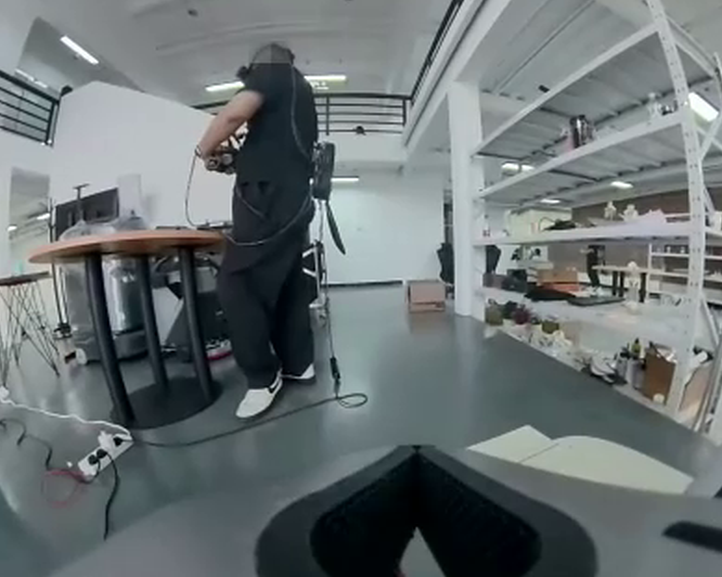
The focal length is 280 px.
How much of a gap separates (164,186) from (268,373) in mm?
3214

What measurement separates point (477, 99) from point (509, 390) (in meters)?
2.710

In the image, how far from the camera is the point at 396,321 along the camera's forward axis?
2.616 m

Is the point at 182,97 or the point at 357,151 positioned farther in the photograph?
the point at 182,97

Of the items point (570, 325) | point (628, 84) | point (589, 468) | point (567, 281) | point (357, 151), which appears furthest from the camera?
point (357, 151)

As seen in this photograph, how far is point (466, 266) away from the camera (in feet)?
8.234

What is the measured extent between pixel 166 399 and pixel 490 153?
9.688ft

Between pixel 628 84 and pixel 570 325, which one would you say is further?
pixel 570 325

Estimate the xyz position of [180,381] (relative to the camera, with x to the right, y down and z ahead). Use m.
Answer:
(-1.049, 0.510, 1.465)

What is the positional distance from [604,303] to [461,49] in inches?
98.91

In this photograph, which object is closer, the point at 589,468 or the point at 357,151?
the point at 589,468

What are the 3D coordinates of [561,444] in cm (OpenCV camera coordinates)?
(20.5, 16.4, 21.9)

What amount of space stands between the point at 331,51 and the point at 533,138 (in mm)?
5671

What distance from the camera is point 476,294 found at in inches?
98.12

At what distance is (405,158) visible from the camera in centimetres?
461.4

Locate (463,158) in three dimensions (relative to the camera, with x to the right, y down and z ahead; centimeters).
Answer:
(92.8, -125.2, 241.6)

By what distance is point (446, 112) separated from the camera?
293.8 centimetres

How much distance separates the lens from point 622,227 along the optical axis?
0.877 meters

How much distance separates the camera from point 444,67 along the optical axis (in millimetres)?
2454

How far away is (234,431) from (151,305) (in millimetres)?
894

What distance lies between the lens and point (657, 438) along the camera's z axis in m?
0.535

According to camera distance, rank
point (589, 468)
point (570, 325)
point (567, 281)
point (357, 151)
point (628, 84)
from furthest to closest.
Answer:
point (357, 151) > point (570, 325) > point (567, 281) > point (628, 84) > point (589, 468)

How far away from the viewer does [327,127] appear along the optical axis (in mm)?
4401
